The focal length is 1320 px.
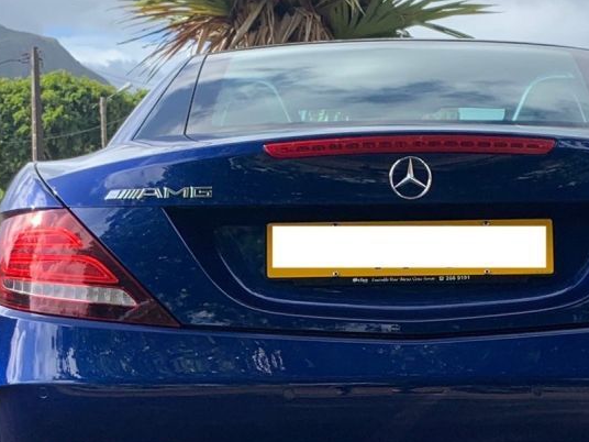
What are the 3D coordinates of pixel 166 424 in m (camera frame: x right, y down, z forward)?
(-0.24, 0.39, 2.51)

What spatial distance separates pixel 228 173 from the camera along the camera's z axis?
8.56 ft

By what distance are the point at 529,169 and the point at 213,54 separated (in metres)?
1.45

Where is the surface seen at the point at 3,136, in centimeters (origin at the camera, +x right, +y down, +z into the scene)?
(-1485, -427, 6935)

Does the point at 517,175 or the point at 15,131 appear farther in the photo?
the point at 15,131

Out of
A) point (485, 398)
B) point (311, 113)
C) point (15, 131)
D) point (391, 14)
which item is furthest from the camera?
point (15, 131)

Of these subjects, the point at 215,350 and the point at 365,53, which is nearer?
the point at 215,350

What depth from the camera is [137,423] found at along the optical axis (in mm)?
2519

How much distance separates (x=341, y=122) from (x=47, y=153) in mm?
68206

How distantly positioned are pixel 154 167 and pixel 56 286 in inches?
11.9

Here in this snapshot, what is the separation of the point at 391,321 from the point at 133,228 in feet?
1.77

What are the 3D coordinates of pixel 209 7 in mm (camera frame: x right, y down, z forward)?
(-786, -1988, 12540)

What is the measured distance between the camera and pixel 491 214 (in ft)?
8.34

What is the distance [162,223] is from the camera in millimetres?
2609

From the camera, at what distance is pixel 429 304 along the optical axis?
2512mm

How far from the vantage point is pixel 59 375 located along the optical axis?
8.36 feet

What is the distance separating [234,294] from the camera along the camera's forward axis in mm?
2559

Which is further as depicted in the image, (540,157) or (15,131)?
(15,131)

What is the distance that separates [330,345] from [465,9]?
35.3 ft

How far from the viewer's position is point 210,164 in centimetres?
262

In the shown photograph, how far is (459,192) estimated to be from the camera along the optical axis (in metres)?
2.54

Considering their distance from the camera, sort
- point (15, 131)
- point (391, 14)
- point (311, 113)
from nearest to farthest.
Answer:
point (311, 113)
point (391, 14)
point (15, 131)

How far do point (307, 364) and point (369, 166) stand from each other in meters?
0.41
